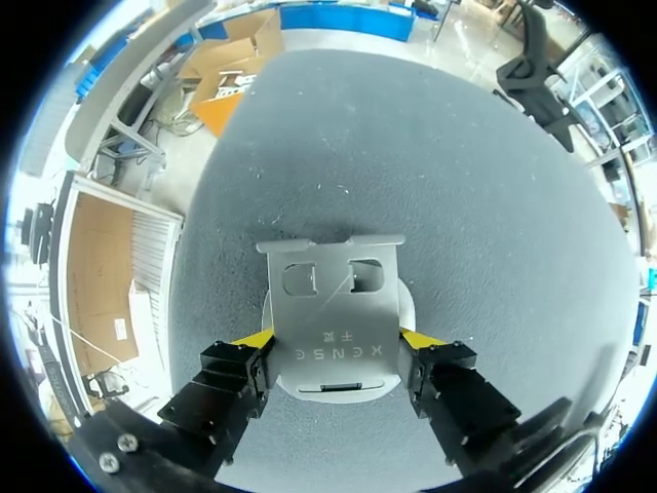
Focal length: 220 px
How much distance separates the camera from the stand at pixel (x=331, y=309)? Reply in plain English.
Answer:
Looks like 97 mm.
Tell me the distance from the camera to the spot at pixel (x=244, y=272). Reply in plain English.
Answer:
Maybe 116 mm.
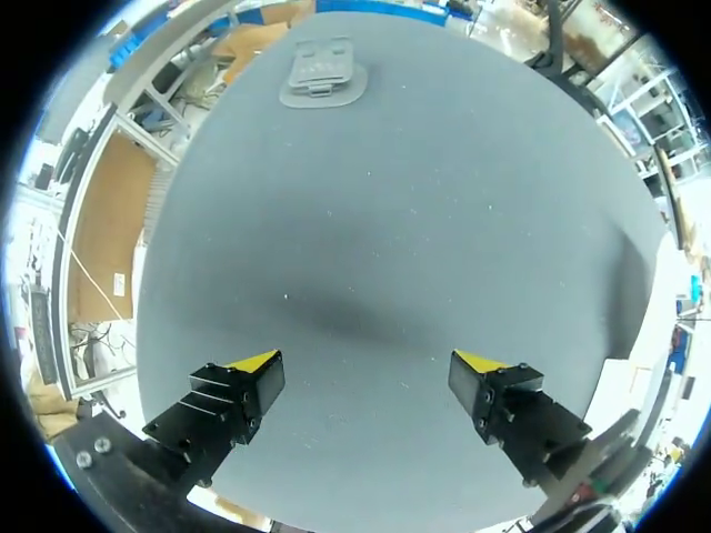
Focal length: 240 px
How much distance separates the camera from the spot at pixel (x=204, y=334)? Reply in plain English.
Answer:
Looks like 149 mm.
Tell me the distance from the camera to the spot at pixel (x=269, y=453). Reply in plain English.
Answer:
Maybe 142 mm.
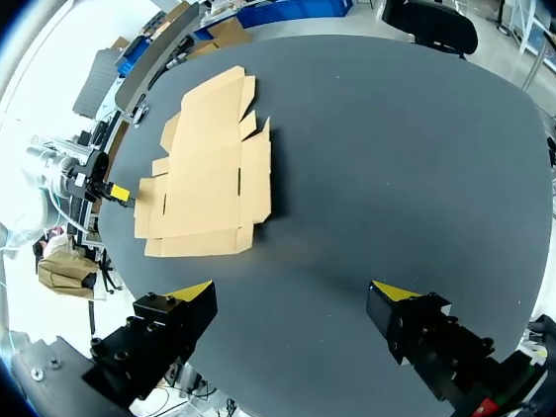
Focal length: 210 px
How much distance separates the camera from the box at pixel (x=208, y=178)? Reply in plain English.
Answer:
Looks like 338 mm.
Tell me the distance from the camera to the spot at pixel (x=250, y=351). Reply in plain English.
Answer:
Maybe 242 mm.
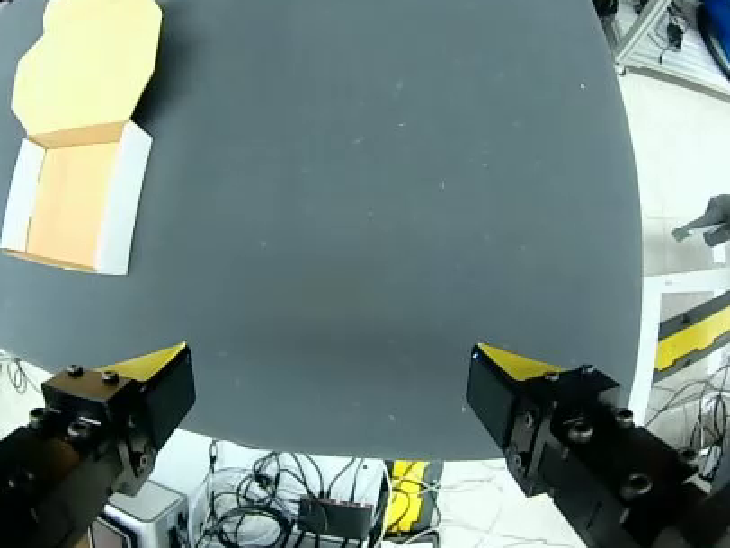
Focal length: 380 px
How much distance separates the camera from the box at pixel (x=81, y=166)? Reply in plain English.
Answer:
Looks like 326 mm.
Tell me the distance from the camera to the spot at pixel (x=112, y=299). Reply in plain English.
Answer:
Maybe 311 mm.
